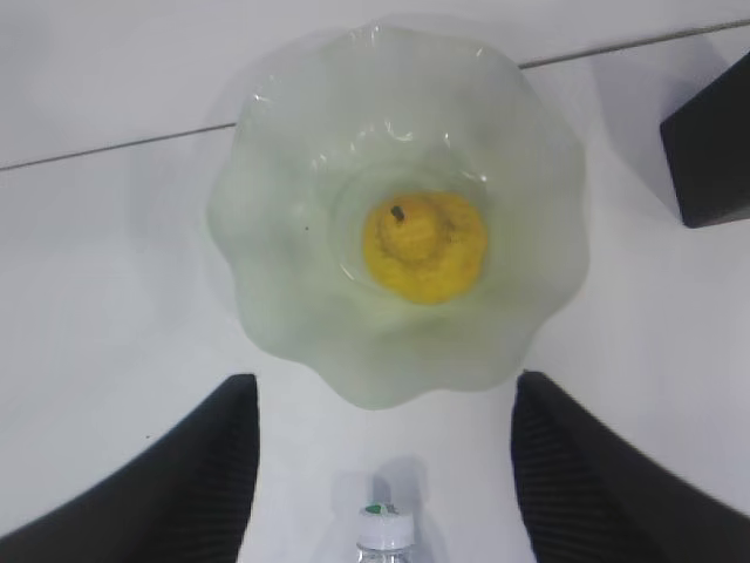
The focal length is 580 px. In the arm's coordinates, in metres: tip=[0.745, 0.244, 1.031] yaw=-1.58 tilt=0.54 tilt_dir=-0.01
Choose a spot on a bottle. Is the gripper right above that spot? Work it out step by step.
Bottle: at (387, 530)
Going straight down, the gripper lands at: (379, 380)
Gap right in the image ~ 0.005 m
Gap up in the image ~ -0.081 m
Image right, in the arm's axes = (cos(yaw), sin(yaw)) = (cos(-1.58), sin(-1.58)) = (-0.009, -1.000)
Image up, in the arm's axes = (-sin(yaw), cos(yaw)) = (1.000, -0.009)
Move = gap right * image right + gap up * image up = 0.005 * (-0.009, -1.000) + (-0.081) * (1.000, -0.009) = (-0.081, -0.004) m
Goal = tip + move = (0.745, 0.244) + (-0.081, -0.004) = (0.664, 0.240) m
Length of the move = sqrt((-0.081)**2 + (-0.004)**2) = 0.081 m
Lined up (within 0.02 m)? 0.081 >= 0.02, so no
